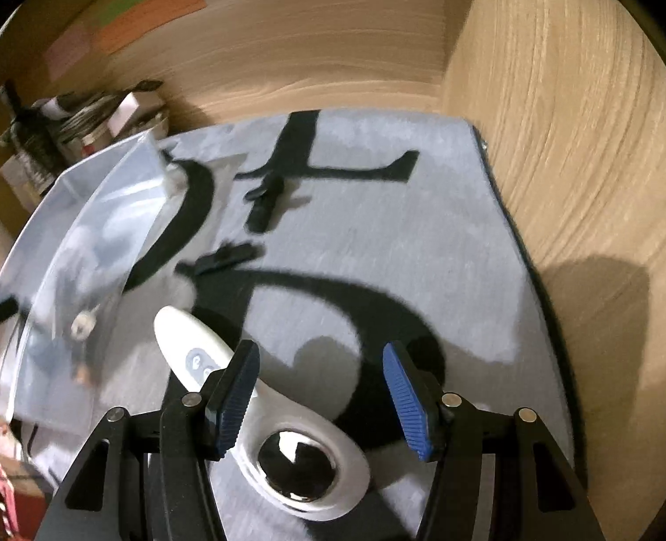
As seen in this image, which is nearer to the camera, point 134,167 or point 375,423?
point 375,423

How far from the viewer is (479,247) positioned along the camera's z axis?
170mm

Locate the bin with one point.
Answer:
(85, 236)

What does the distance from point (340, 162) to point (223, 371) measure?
209 mm

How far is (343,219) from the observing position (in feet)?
0.641

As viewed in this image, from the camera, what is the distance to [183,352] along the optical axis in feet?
0.399

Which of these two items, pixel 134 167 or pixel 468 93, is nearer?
pixel 134 167

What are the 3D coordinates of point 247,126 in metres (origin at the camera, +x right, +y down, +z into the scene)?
(-0.109, -0.188, 0.306)

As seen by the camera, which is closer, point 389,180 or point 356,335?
point 356,335

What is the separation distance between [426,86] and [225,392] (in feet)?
1.351

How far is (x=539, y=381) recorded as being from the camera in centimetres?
10.8

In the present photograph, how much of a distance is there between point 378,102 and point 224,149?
22.5 centimetres

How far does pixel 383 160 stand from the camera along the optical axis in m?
0.238

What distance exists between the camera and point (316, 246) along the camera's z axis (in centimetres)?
18.2

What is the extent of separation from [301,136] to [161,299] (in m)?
0.220

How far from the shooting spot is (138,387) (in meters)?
0.126

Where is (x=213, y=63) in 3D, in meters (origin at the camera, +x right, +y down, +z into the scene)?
(-0.170, -0.307, 0.284)

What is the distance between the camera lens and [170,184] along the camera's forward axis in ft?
0.775
